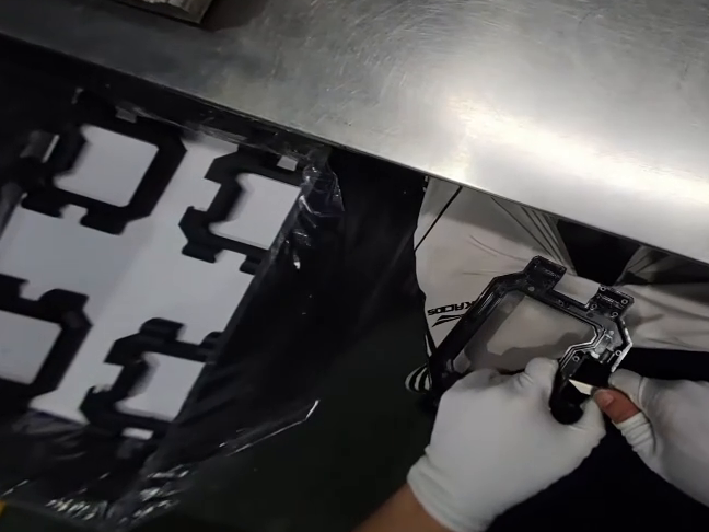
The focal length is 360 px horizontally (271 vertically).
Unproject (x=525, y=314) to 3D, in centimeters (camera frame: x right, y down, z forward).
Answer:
(15.7, 7.4, 36.2)

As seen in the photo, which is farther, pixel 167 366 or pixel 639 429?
pixel 167 366

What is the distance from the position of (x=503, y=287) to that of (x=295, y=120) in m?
0.221

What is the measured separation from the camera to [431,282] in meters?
0.419

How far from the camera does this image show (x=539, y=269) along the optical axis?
0.293m

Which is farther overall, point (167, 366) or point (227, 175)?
point (167, 366)

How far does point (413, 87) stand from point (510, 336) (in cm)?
30.8

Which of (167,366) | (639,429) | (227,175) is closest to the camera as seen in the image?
(639,429)

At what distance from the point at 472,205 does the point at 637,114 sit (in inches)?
8.39

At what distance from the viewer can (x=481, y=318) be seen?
326 millimetres

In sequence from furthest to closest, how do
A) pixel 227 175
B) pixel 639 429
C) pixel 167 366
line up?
pixel 167 366 > pixel 227 175 > pixel 639 429

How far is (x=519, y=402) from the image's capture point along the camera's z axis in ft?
0.804

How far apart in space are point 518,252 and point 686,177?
0.707 feet

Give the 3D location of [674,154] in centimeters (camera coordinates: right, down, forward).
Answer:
(17.9, -9.0, 16.0)

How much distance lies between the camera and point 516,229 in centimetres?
36.4

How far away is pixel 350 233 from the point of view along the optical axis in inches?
16.02

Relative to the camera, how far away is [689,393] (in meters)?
0.192

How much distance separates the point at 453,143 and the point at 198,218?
1.290ft

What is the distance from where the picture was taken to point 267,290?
1.503 feet

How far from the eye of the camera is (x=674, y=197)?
0.164m

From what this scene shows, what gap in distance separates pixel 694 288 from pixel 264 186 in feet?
1.783

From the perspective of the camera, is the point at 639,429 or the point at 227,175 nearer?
the point at 639,429

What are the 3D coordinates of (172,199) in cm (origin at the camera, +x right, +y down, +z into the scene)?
(-18.9, -11.0, 59.5)
